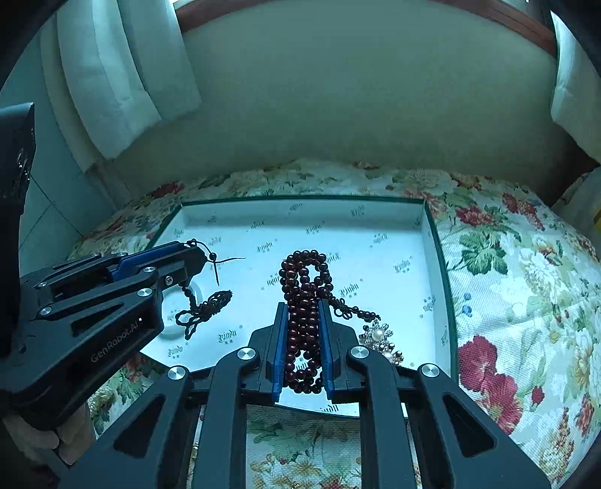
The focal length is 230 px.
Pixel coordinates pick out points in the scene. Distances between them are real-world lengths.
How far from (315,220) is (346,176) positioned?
117 mm

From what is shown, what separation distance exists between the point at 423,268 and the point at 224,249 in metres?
0.224

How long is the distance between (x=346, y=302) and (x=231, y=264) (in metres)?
0.133

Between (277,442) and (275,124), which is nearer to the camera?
(277,442)

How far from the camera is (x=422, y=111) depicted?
13.35 inches

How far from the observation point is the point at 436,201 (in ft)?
0.987

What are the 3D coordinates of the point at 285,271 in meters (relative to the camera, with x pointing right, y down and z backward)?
(-0.010, 0.011, -0.132)

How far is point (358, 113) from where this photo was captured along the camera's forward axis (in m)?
0.371

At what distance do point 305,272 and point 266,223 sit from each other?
168 millimetres

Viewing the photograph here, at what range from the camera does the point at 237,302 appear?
21.6 cm

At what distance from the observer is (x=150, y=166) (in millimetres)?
502

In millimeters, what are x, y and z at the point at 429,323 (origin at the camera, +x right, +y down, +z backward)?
(107, 61, -169)

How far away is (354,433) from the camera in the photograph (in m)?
0.125

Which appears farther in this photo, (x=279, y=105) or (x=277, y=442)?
(x=279, y=105)

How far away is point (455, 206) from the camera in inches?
11.32

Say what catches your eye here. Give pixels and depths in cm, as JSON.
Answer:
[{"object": "pearl brooch", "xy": [379, 337], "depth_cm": 15.5}]

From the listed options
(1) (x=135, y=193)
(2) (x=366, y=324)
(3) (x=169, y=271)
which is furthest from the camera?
(1) (x=135, y=193)

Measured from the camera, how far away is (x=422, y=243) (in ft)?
0.744
